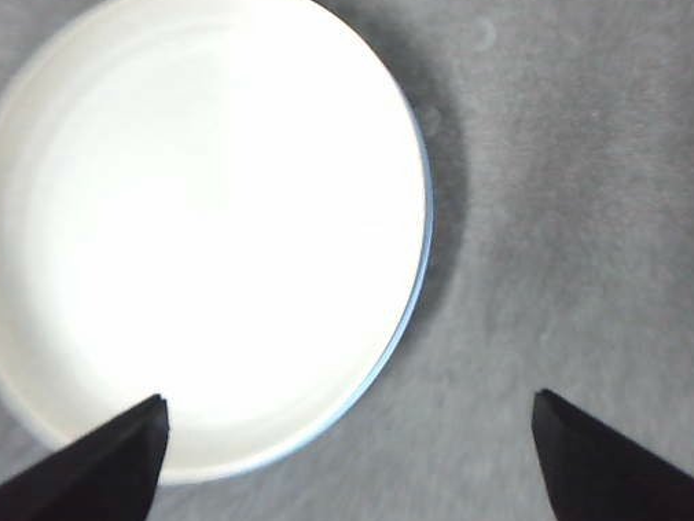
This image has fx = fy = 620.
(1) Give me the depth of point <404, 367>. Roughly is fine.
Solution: around 10 inches
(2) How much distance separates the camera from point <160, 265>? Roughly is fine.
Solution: around 11 inches
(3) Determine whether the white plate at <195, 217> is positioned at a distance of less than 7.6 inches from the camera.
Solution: no
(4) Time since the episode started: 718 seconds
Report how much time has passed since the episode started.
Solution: 718 seconds
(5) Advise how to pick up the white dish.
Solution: Grip it by the rim with one finger inside and one outside, and keep it level while lifting.
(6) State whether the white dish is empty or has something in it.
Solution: It looks empty.
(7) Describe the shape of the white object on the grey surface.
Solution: It is round, with a raised rim.
